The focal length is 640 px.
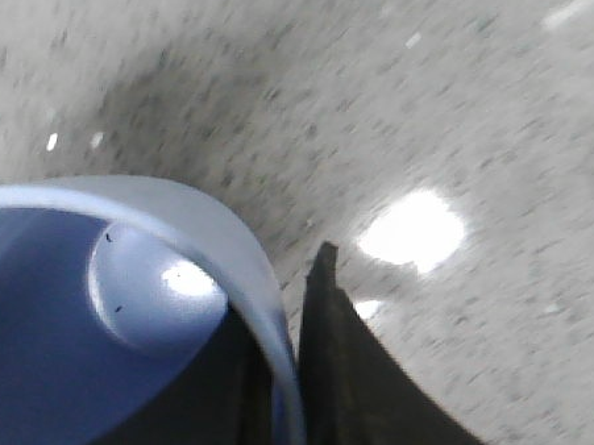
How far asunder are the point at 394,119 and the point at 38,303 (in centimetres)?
12.5

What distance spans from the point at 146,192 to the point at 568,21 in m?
0.166

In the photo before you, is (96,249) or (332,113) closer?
(96,249)

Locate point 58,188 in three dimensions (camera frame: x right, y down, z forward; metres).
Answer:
(-0.032, -0.005, 0.088)

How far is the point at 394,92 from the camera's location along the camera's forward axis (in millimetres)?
218

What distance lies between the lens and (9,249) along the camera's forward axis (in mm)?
151

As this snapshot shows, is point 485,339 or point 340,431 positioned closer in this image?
point 340,431

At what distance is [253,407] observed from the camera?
0.082 metres

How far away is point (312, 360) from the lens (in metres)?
0.103

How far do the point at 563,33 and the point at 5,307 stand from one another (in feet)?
0.624

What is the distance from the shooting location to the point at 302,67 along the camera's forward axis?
218 millimetres

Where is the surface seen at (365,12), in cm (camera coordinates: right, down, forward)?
(2.3, -7.1, 21.6)

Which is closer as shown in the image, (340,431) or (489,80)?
(340,431)

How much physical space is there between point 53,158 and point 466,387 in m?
0.162

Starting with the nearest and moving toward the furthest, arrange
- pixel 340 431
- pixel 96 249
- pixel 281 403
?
pixel 340 431 < pixel 281 403 < pixel 96 249

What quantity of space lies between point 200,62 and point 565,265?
14.2 cm

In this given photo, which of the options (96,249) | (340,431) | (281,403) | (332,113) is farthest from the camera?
(332,113)

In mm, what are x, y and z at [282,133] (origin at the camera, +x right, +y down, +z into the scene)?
(-5, -30, 220)

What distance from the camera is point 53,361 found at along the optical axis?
6.58 inches

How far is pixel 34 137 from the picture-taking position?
8.65 inches

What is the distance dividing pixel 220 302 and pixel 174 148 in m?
0.056

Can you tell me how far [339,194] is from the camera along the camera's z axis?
0.725 feet

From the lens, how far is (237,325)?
0.339 ft
